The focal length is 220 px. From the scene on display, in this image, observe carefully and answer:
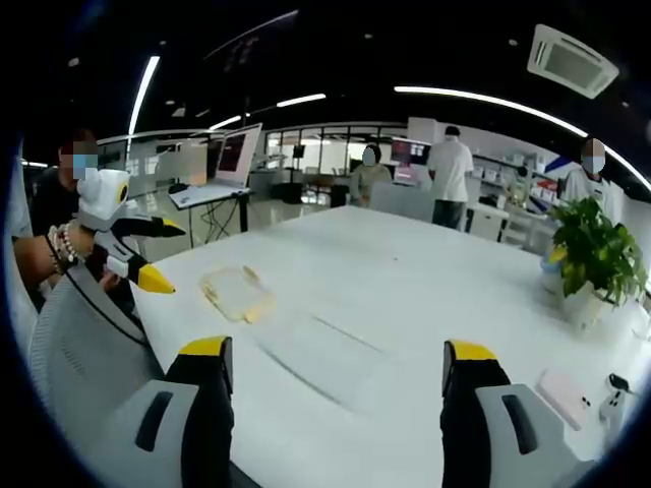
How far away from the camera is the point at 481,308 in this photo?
0.384 meters

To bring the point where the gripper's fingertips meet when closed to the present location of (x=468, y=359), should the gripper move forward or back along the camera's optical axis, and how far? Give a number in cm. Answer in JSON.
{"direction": "back", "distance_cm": 5.2}

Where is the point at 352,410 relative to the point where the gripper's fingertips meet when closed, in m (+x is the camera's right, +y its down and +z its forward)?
(0.009, 0.132, 0.070)

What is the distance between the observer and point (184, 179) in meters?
4.211

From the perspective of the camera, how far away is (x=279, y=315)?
13.75 inches

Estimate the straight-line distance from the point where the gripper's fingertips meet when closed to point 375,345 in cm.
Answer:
20.3

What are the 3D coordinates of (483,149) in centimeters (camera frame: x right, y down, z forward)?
(376.0, -248.2, 408.8)

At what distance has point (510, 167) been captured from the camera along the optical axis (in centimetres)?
381.2

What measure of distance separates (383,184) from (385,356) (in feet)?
4.469

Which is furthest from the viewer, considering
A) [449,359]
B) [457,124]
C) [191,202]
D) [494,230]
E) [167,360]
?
[457,124]

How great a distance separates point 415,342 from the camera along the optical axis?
1.002 ft

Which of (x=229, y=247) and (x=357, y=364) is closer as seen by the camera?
(x=357, y=364)

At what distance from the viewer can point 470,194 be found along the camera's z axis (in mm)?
2475

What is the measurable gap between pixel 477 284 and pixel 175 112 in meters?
6.333

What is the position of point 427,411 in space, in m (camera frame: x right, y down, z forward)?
(0.112, 0.198, 0.188)

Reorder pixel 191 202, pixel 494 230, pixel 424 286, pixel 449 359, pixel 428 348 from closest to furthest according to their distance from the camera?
pixel 449 359
pixel 428 348
pixel 424 286
pixel 191 202
pixel 494 230

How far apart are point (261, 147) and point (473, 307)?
6.714m

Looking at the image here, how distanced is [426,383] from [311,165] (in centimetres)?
606.5

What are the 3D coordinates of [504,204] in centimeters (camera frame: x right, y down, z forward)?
(386.8, -98.8, 375.6)

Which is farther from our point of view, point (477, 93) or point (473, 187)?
point (477, 93)

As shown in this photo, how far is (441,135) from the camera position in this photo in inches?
183.07

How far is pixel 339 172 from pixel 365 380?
5784mm

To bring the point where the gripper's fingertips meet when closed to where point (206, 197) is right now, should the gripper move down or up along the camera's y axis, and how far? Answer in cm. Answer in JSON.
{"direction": "up", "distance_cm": 22.3}

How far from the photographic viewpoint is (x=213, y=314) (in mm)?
325

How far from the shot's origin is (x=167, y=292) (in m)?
0.194

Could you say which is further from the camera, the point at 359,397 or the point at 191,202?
the point at 191,202

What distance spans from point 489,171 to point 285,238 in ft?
18.401
